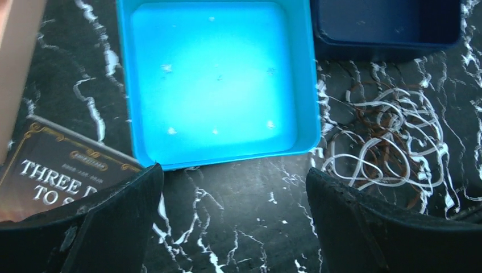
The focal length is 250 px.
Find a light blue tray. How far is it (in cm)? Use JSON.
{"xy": [218, 55], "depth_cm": 28.7}
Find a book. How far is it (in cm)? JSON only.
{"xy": [61, 166], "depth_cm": 25.3}
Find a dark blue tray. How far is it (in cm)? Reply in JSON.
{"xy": [369, 30], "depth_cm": 32.1}
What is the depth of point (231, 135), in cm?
29.2
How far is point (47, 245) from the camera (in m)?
0.06
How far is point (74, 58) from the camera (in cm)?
26.0
